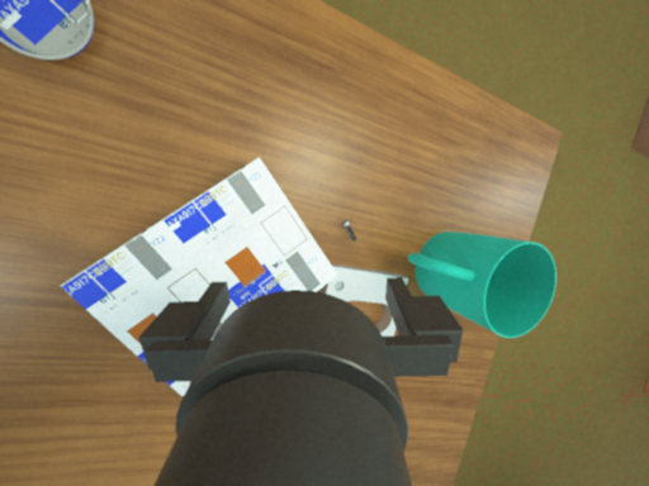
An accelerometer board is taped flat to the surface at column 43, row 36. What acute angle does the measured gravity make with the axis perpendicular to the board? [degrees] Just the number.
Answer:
0
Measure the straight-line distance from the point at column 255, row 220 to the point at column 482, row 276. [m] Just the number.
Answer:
0.187
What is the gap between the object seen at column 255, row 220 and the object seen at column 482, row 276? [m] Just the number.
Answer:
0.074
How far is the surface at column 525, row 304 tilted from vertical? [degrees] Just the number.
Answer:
0
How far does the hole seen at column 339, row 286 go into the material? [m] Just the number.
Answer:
0.005
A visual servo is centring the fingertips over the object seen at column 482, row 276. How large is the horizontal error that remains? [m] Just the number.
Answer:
0.203
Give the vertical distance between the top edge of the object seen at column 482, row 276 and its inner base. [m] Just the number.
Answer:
0.084
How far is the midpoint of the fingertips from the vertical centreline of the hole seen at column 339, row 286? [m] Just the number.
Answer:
0.074
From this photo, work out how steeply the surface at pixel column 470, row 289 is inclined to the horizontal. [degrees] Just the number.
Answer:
90
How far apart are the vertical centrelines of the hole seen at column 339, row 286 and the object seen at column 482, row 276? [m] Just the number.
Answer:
0.138
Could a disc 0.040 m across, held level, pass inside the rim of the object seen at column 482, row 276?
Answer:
yes
